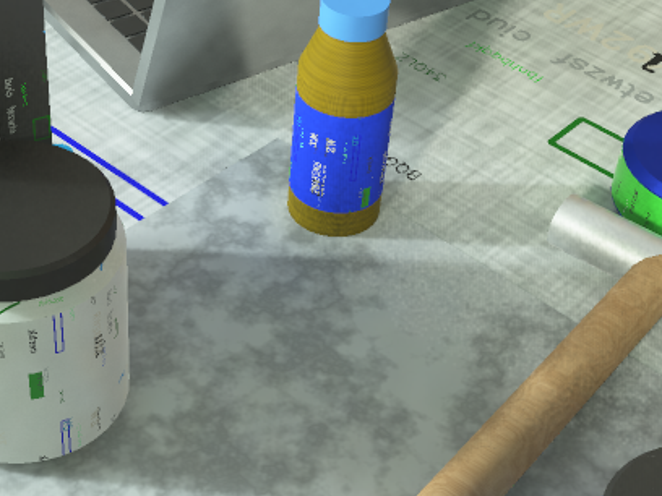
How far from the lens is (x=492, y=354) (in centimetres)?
63.1

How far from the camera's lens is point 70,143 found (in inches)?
28.40

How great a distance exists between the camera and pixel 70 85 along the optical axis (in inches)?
29.86

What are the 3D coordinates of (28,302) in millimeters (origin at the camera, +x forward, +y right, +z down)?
(507, -108, 19)

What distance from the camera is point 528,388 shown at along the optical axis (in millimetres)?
585

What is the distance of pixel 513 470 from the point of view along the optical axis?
557mm

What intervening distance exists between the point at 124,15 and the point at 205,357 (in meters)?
0.26

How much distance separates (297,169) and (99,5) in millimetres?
196

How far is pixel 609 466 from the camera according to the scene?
58.9 cm

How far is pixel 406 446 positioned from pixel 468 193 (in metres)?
0.17

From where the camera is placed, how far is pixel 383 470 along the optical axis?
57.7 cm

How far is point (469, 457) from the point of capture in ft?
1.81

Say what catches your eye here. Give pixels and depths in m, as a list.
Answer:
- jar (15, 299): 0.503 m
- hammer (534, 415): 0.572 m

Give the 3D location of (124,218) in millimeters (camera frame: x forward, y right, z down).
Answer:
(682, -99, -14)
